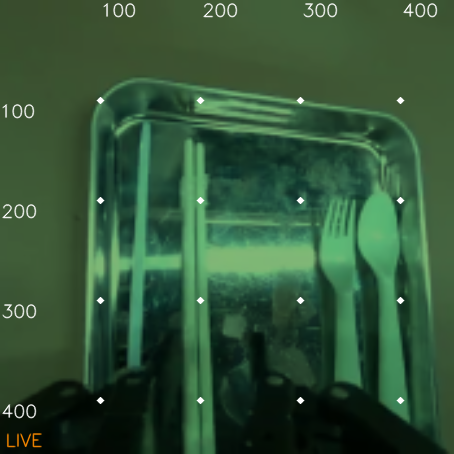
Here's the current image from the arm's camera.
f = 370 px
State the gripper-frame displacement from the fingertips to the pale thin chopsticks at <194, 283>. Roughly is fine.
2 centimeters to the left, then 2 centimeters up, then 5 centimeters forward
